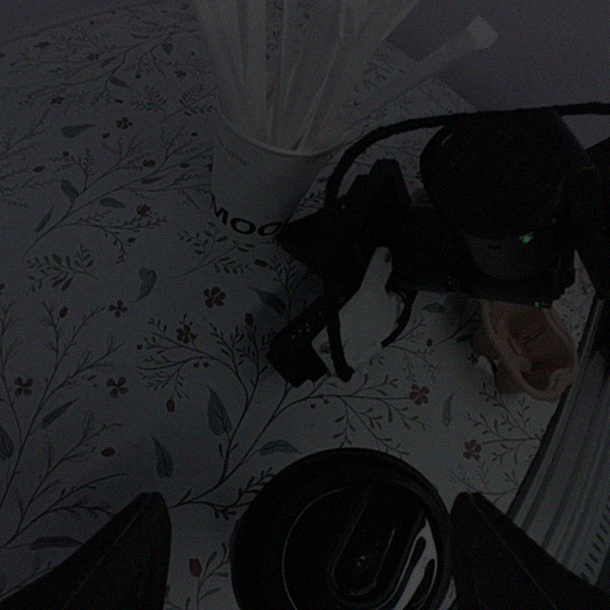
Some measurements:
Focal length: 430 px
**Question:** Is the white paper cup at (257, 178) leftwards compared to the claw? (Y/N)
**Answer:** Y

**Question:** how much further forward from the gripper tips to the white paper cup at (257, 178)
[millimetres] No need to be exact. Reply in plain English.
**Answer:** Around 212 mm to go.

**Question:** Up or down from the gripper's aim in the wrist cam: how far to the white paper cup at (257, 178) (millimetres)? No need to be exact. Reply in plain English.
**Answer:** Just 41 mm up.

